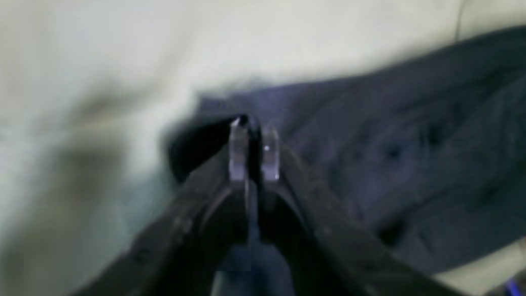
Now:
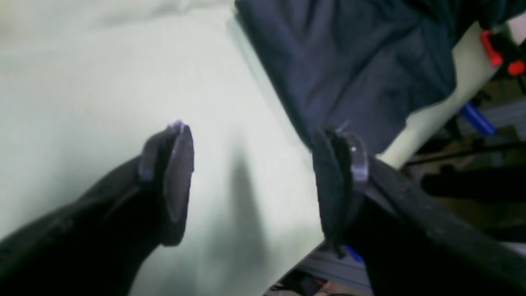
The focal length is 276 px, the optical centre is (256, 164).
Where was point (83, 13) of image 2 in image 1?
[363, 64]
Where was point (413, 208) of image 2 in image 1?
on the gripper
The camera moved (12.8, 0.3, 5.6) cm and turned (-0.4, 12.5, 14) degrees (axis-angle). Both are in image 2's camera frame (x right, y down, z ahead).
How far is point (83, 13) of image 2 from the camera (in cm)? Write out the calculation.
Match in image 1: (363, 64)
Lens distortion: small
With the camera's turn undone = (363, 64) rotated by (0.4, -12.5, -14) degrees = (273, 52)
Shift in x = 273 - 83 = 190 px
Pixels from centre = 273 - 256 = 17 px
Depth = (focal length * move right - pixels from centre * move ahead) / shift = (276 * 12.8 - 17 * 5.6) / 190 = (3532.8 - 95.2) / 190 = 3437.6 / 190 = 18.1 cm
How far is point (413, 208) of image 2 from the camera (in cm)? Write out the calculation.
Match in image 1: it moves with the camera, so can't triangulate
Depth: about 6.5 cm
